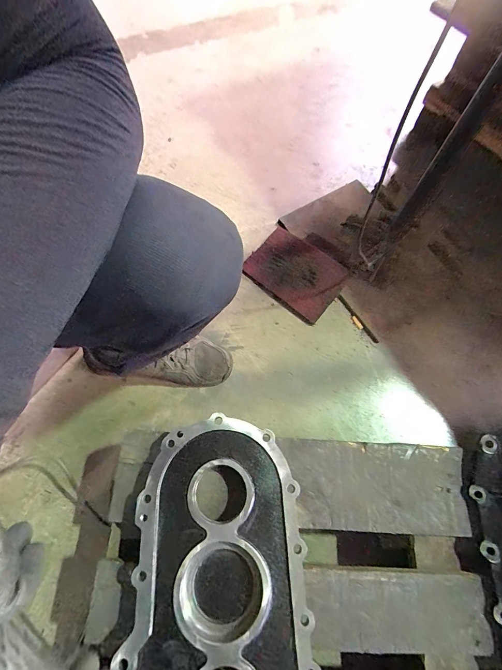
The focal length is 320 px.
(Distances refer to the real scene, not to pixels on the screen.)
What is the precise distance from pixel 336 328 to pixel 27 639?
65.4 cm

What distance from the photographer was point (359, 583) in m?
0.432

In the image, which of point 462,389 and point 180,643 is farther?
point 462,389

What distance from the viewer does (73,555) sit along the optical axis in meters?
0.536

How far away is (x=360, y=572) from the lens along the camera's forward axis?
440mm

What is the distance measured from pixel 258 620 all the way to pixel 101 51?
21.60 inches

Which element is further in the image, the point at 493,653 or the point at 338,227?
the point at 338,227

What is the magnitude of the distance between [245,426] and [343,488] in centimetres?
17.3

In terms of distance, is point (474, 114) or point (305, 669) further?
point (474, 114)

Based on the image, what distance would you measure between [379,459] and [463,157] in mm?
791

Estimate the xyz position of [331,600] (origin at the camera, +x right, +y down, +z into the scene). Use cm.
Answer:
(10.7, 35.2, 42.3)

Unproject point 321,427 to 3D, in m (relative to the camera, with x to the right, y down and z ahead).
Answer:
(0.142, 0.188, 0.648)

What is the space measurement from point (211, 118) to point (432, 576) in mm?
1159

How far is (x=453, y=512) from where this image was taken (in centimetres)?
46.6

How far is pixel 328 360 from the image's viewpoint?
699mm

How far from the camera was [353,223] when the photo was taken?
81.2cm

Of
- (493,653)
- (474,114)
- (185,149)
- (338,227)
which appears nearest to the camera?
(493,653)

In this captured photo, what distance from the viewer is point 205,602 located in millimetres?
400

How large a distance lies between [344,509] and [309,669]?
0.176 metres

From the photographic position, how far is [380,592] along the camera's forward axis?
0.428 meters

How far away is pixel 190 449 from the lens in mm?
459

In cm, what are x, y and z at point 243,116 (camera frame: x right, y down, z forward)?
(-2.5, -73.1, 107.0)

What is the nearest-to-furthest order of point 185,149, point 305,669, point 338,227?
point 305,669, point 338,227, point 185,149
